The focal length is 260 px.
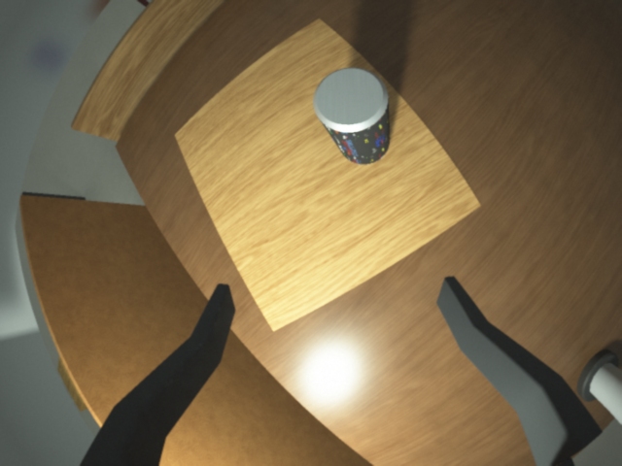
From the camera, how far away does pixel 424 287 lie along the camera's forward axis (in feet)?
0.977

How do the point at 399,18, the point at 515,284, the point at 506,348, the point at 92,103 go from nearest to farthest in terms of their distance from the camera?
the point at 506,348 → the point at 515,284 → the point at 399,18 → the point at 92,103

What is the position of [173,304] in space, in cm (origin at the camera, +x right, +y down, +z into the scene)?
(-32.0, 16.6, 54.2)

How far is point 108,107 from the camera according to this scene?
1.424 ft

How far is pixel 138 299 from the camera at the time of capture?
1.535ft

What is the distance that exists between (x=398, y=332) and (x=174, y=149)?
18.24 inches

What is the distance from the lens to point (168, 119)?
0.421m

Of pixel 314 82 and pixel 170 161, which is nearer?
pixel 314 82

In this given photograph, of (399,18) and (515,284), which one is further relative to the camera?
(399,18)

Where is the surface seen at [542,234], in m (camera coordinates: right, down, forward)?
(0.300, 0.002, 0.248)

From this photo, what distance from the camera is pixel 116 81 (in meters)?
0.402

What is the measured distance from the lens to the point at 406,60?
11.70 inches

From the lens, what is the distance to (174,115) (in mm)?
417

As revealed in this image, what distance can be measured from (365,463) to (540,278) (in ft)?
2.100

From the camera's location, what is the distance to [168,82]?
42.7 centimetres

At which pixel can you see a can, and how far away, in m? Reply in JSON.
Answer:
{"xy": [355, 113], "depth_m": 0.200}

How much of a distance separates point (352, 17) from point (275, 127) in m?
0.227

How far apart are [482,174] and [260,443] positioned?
59.7 cm
